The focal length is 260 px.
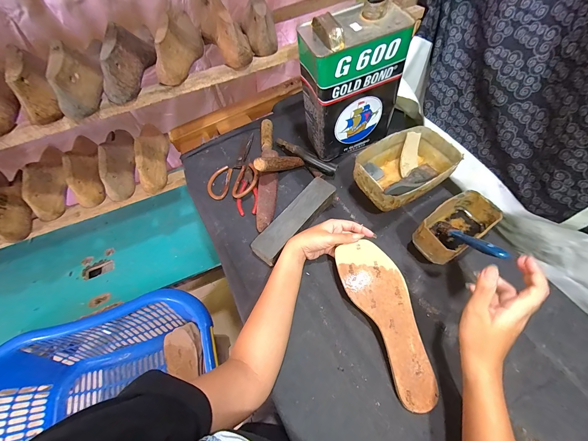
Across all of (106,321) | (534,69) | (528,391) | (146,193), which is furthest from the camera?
(106,321)

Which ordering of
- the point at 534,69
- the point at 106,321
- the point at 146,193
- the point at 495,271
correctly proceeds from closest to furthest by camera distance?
1. the point at 495,271
2. the point at 534,69
3. the point at 146,193
4. the point at 106,321

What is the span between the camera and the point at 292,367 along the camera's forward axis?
385 mm

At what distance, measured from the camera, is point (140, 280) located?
746mm

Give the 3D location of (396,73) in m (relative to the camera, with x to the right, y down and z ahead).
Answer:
(0.178, -0.255, 0.443)

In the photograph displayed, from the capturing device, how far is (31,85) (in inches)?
15.81

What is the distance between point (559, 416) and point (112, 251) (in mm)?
1057

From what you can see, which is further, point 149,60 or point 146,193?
point 146,193

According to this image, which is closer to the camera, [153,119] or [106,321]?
[106,321]

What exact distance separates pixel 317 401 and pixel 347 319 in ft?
0.40

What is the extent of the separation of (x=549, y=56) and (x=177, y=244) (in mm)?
961

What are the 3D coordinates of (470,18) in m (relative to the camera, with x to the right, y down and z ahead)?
(0.371, -0.423, 0.535)

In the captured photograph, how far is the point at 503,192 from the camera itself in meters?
0.57

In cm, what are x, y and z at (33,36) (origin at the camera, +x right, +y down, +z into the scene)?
(-55.6, -39.4, 54.7)

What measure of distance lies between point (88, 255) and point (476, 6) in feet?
3.92

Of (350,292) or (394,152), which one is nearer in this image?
(350,292)

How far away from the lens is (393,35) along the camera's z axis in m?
0.39

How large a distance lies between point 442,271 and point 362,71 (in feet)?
1.21

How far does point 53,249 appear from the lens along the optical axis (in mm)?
841

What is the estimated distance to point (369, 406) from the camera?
1.162 ft

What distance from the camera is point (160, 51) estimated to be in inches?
16.07

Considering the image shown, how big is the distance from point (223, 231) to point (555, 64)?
655mm

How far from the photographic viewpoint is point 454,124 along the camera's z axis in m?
0.62
